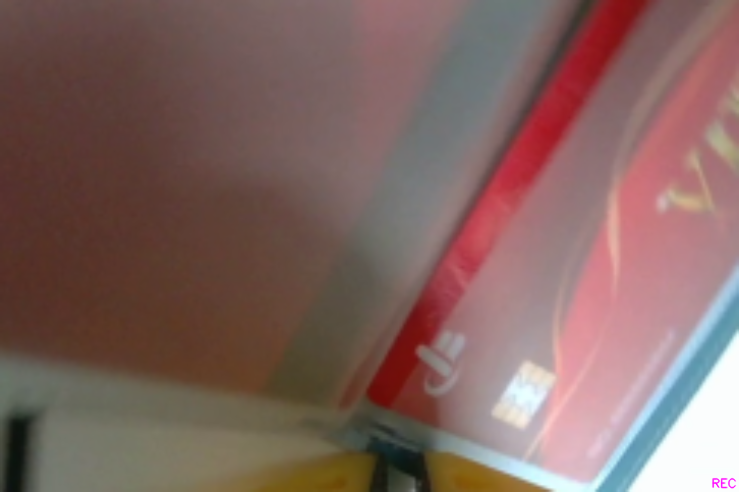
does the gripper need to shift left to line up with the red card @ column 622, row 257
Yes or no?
No.
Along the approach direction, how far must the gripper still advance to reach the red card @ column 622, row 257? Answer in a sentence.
I'd say 1.3 cm.
